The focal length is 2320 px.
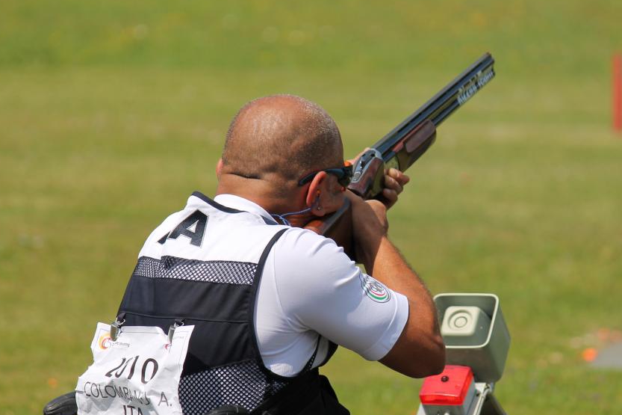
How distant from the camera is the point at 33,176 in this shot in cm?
2874

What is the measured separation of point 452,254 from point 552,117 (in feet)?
63.0

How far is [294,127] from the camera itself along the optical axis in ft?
21.0

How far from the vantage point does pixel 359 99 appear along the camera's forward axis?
43650 mm

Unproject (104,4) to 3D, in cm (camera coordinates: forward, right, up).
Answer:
(6194, -549, 541)

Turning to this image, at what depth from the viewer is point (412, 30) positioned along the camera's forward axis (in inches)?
2312

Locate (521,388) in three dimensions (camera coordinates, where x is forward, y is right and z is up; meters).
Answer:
(15.33, 1.39, -1.20)

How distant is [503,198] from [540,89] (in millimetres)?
20395

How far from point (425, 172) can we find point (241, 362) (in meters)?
25.2

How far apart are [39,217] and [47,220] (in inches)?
7.3

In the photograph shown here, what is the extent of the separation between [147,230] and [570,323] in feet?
20.2

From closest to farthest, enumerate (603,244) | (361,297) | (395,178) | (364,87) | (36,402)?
(361,297) → (395,178) → (36,402) → (603,244) → (364,87)

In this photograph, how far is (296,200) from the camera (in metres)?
6.56

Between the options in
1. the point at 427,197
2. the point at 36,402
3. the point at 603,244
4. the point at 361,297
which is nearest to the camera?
the point at 361,297

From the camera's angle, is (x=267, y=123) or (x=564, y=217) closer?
(x=267, y=123)

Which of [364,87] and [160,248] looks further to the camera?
[364,87]

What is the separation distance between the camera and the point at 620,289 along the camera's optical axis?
20.3 meters

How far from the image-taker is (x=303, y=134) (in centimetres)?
643

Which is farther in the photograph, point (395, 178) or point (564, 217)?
point (564, 217)

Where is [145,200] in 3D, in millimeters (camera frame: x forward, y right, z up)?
(26500, -1892, 85)

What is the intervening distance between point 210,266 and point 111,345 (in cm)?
37

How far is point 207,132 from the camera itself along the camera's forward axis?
36388 mm

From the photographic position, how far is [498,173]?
30745mm
